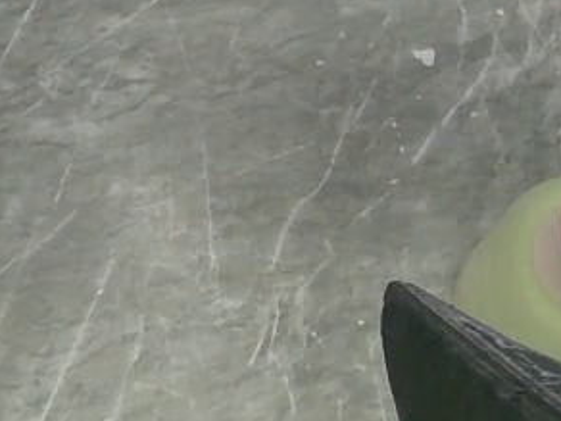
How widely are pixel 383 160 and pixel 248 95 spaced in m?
0.091

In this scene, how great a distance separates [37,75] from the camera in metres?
0.480

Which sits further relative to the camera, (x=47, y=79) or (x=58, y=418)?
(x=47, y=79)

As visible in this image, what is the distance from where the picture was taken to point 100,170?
1.507ft

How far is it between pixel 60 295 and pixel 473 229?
0.241 meters

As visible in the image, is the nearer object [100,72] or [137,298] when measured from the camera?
[137,298]

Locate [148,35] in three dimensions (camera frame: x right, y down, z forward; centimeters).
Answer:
(-8.6, -11.4, 48.4)

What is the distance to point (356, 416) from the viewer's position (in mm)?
414

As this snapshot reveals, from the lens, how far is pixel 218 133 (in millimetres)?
463

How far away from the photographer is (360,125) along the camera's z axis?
460mm

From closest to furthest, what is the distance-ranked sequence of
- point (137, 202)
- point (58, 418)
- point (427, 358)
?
point (427, 358) < point (58, 418) < point (137, 202)

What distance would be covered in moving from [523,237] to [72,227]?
0.265 m

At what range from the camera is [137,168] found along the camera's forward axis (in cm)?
45.8

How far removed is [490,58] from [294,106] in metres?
0.120

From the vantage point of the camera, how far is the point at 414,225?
1.449 feet

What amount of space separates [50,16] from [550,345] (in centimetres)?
36.7

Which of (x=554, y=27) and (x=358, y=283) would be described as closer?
(x=358, y=283)

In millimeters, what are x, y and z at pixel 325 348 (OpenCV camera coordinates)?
(24, 76, 424)

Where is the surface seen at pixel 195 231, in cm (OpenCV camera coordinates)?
(-5.2, 1.3, 44.6)

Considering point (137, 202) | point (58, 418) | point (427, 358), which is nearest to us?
point (427, 358)

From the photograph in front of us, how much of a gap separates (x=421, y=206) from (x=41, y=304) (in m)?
0.230

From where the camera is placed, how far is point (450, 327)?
0.119 meters

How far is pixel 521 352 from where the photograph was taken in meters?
0.110
